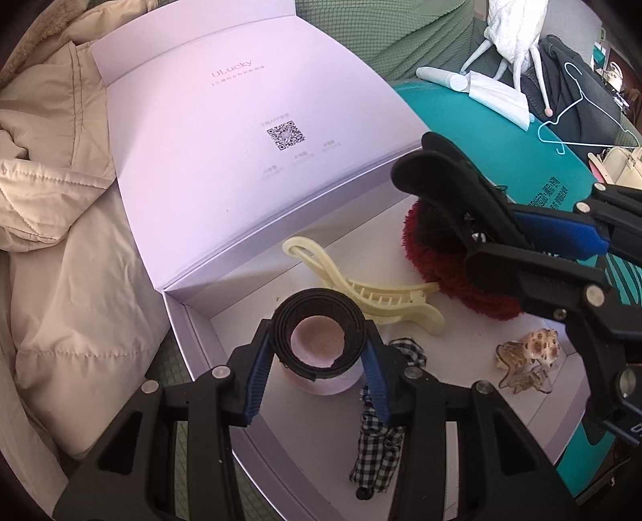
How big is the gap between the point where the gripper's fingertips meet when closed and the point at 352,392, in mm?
52

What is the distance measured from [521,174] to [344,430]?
1.130 feet

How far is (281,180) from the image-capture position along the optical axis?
136mm

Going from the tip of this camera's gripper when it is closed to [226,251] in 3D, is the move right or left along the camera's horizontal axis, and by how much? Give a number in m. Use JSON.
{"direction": "left", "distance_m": 0.048}

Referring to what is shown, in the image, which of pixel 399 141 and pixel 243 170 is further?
pixel 399 141

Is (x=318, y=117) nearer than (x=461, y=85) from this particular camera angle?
Yes

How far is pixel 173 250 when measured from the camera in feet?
0.391

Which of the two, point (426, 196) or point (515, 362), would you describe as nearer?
point (426, 196)

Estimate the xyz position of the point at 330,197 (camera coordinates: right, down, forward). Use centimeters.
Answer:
(0.8, -3.7, 14.7)

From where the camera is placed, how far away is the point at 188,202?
12.4 centimetres

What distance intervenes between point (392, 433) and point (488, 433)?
0.237 ft

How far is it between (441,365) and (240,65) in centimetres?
27.0

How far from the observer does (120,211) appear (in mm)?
120

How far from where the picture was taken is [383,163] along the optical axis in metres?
0.152

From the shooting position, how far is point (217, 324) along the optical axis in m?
0.161

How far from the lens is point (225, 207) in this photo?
0.128m

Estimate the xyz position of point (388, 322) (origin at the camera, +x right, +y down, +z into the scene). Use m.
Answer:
(0.044, 0.039, 0.143)

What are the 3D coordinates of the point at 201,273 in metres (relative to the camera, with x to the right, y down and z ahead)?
(-0.064, 0.008, 0.127)

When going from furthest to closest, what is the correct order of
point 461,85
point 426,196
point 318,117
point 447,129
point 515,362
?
point 461,85, point 447,129, point 318,117, point 515,362, point 426,196

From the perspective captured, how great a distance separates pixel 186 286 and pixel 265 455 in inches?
4.04

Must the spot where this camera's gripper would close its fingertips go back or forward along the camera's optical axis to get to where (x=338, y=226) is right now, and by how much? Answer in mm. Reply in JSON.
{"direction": "forward", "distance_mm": 45}

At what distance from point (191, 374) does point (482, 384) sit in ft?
0.393

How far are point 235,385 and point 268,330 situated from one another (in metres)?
0.034

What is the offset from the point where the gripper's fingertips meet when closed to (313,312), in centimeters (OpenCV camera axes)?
(-0.2, -0.9, -1.4)

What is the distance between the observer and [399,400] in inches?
2.66

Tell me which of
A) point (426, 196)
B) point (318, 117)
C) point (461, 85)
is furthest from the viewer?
point (461, 85)

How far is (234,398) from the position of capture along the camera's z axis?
67 mm
